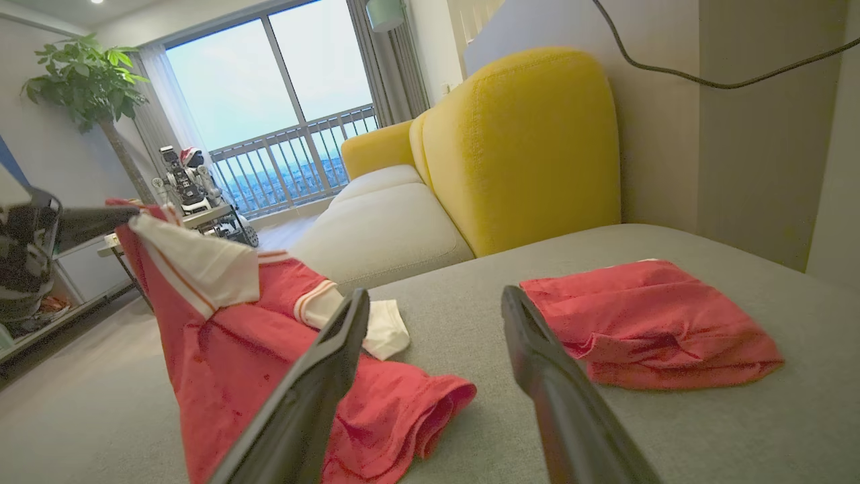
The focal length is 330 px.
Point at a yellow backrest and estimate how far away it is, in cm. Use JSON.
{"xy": [521, 130], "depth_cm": 61.3}
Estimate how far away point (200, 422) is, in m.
0.282
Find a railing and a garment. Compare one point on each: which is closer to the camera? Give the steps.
Railing: at (282, 170), depth ≈ 382.0 cm
Garment: at (661, 335), depth ≈ 24.2 cm
Comparison: 24.2 < 382.0
Closer: garment
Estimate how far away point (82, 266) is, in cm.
208.4
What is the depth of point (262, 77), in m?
3.483
